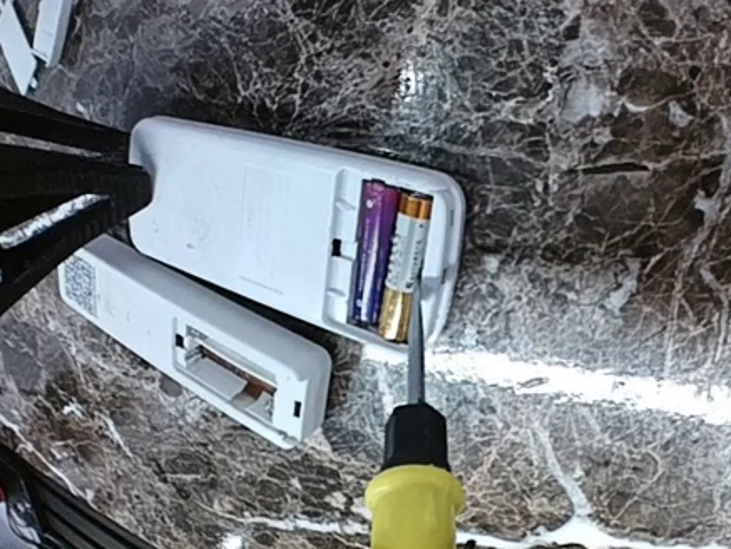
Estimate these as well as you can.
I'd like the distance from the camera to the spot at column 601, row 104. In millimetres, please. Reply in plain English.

From where the picture was taken, the spot at column 601, row 104 is about 132 millimetres away.

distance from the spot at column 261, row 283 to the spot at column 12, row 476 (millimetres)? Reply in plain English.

The straight-line distance between the spot at column 261, row 283 and the spot at column 12, row 476 is 399 millimetres.

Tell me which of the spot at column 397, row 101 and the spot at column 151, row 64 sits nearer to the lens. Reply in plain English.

Of the spot at column 397, row 101 and the spot at column 151, row 64, the one in front from the camera's view is the spot at column 397, row 101.

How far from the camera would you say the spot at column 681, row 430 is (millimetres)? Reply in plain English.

Looking through the camera, the spot at column 681, row 430 is about 139 millimetres away.

